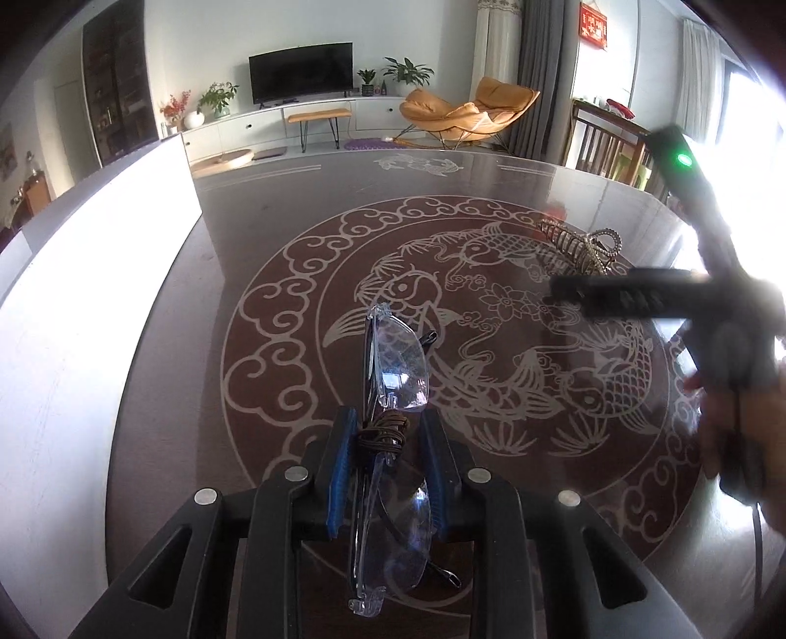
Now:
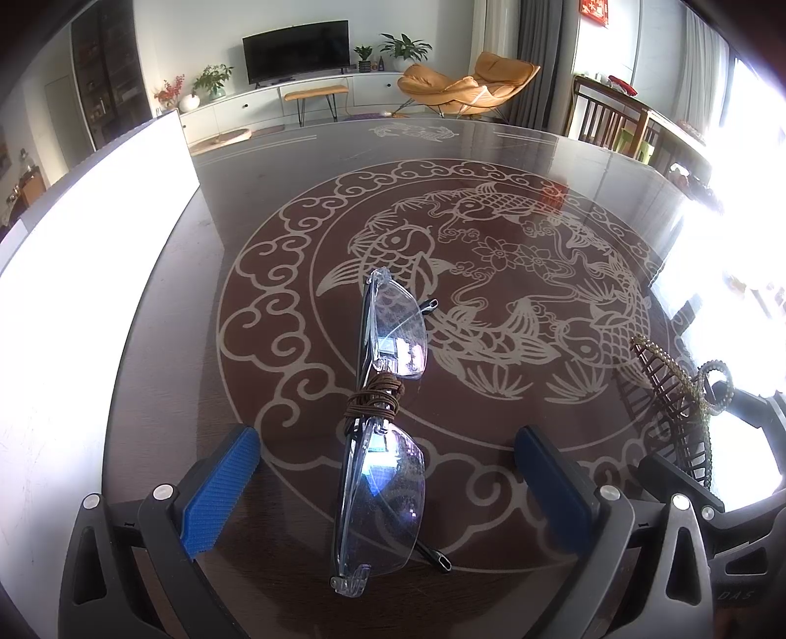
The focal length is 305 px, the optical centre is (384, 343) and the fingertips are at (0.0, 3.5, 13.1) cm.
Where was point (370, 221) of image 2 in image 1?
[376, 265]
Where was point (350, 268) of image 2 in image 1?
[357, 317]
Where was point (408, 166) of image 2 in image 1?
[414, 204]
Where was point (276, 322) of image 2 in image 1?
[282, 373]
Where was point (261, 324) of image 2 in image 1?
[267, 374]
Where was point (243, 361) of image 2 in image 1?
[249, 413]
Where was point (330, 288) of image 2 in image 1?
[337, 339]
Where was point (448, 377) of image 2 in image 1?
[456, 435]
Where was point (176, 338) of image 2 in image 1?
[178, 381]
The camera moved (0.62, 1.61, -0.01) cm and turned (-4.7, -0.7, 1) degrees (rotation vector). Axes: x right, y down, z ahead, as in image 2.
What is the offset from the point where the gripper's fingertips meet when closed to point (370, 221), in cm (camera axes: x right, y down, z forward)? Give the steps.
Same point in image 1: (376, 265)
Lens distortion: too large to triangulate
Depth ≈ 21.6 cm
Right of the camera ≈ -1.1 cm
Down from the camera ≈ -9.2 cm
From the fingertips = (right, down, depth) − fingertips = (-1.1, -9.2, 21.6) − (0.0, 3.5, 13.1) = (-1.1, -12.7, 8.5) cm
Between the fingers? no
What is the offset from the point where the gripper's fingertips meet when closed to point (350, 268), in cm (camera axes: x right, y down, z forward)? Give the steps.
Same point in image 1: (357, 317)
Lens distortion: too large to triangulate
Depth ≈ 18.6 cm
Right of the camera = (x − centre x) × depth / focal length = (350 − 384) × 18.6 / 305 = -2.1 cm
Down from the camera = (y − centre y) × depth / focal length = (268 − 343) × 18.6 / 305 = -4.6 cm
From the fingertips = (right, down, depth) − fingertips = (-2.1, -4.6, 18.6) − (0.0, 3.5, 13.1) = (-2.1, -8.1, 5.5) cm
Between the fingers? no
